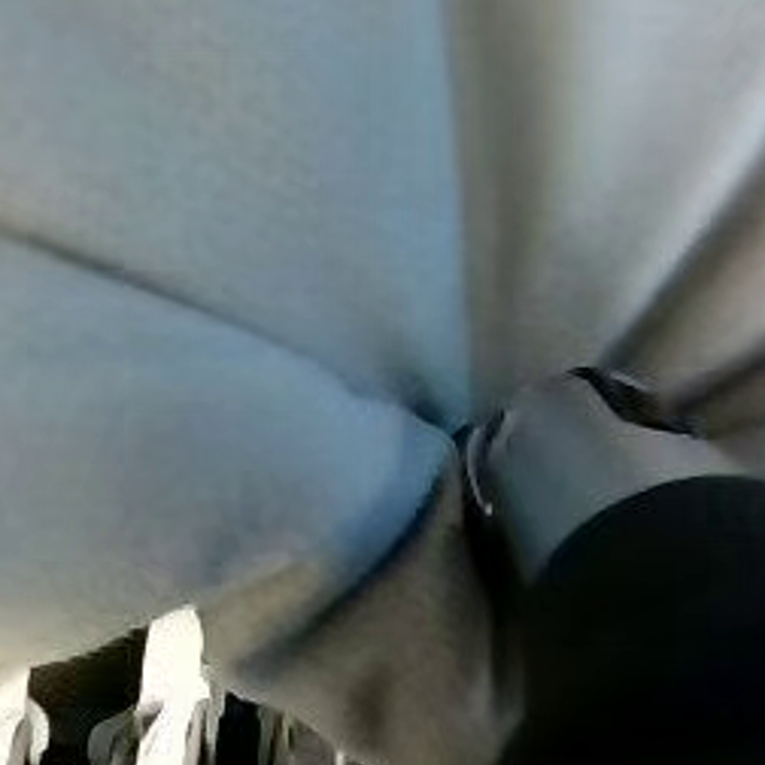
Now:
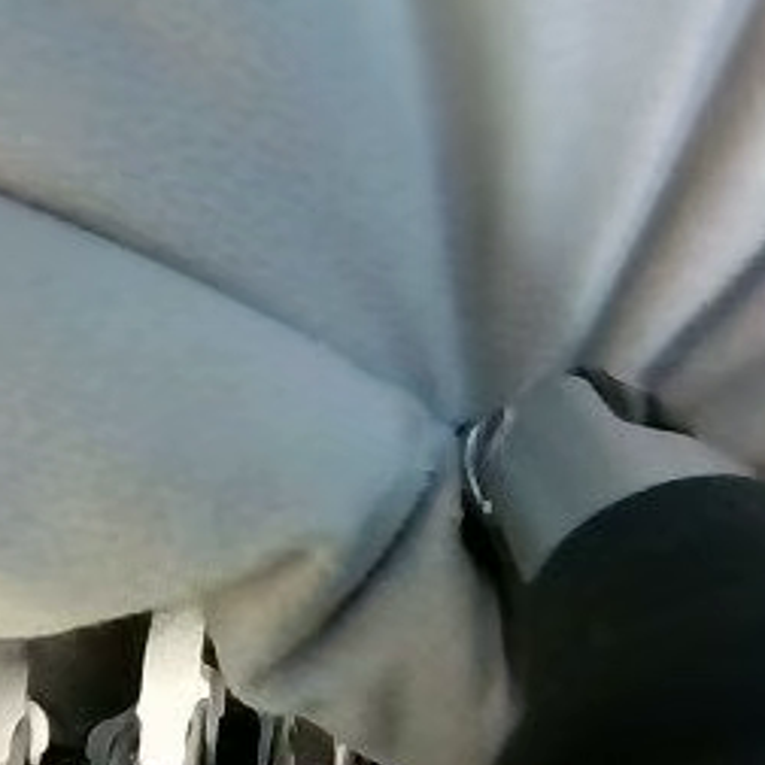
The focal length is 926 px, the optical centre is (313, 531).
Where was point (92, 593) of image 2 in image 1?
moved
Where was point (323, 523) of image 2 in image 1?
moved
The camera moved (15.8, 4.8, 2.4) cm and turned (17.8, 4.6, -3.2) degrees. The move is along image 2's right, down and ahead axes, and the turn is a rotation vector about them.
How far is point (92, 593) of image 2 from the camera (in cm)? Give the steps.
Match in image 1: it moved, so can't triangulate
Estimated depth ≈ 8.7 cm
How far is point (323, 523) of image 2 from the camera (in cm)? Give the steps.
Match in image 1: it moved, so can't triangulate
Estimated depth ≈ 8.5 cm
